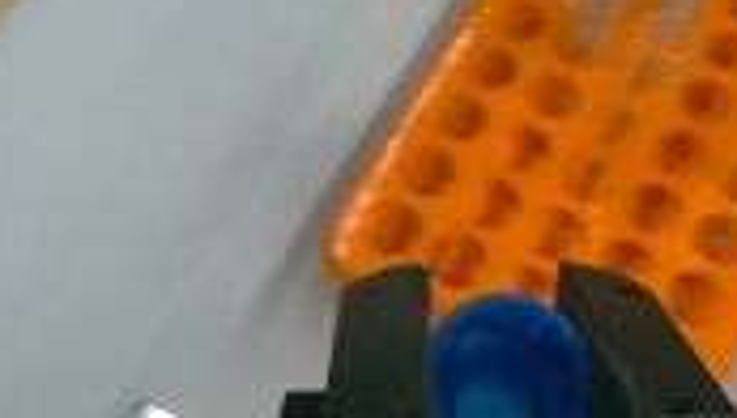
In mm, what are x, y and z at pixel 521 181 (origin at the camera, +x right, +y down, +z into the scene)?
(48, -8, 288)

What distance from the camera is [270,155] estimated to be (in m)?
0.351

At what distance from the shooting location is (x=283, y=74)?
368 millimetres

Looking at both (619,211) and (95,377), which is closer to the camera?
(619,211)

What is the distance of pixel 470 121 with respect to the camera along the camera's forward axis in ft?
1.003

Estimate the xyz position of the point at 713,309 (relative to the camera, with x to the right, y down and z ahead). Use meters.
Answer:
(0.102, 0.030, 0.268)

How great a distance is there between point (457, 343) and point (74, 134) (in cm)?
29.4

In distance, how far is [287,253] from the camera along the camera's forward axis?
1.091 feet

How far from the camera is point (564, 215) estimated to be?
11.18 inches

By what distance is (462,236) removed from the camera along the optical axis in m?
0.280

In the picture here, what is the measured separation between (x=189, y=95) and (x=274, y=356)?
0.112 m

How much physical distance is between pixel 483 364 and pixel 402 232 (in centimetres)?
19.6

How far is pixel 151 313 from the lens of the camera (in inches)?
12.75

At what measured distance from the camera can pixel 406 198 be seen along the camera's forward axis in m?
0.285

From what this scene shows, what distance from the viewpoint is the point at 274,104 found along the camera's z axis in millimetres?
362

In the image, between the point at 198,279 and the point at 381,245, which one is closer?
the point at 381,245

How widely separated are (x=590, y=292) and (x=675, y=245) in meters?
0.186

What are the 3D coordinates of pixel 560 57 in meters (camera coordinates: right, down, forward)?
(0.064, -0.050, 0.311)

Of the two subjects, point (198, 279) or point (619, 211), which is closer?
point (619, 211)

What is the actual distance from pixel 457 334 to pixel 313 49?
29.1 cm

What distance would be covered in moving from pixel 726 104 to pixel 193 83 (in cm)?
19.7
